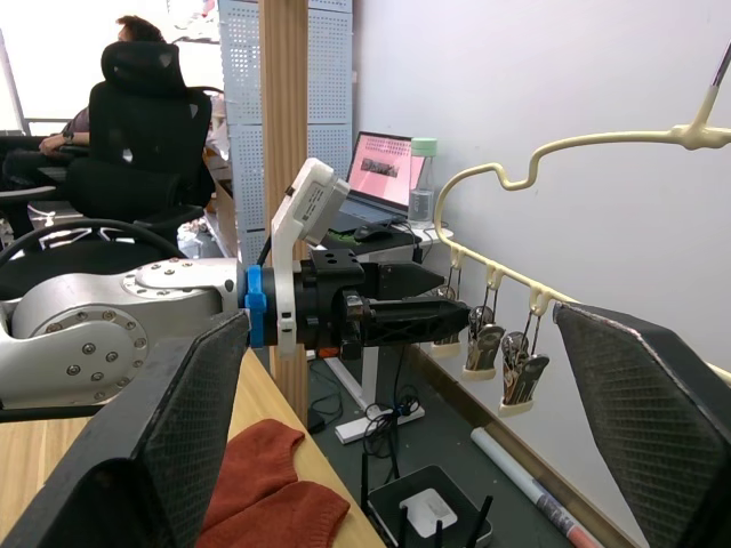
Does the spot at pixel 363,309 fall at a range of less than 0.4 metres from the camera? Yes or no?
Yes.
Is the spot at pixel 272,47 nearer than 0.9 metres to the camera or not? Yes or no?
Yes.
Find the distance between the spot at pixel 504,404 and the camera.
Around 0.336 metres.
How far does the camera sit from the spot at pixel 257,420?
Around 0.477 metres.
Checking: how far is the spot at pixel 272,47 from the spot at pixel 449,504?
Around 1.026 metres.
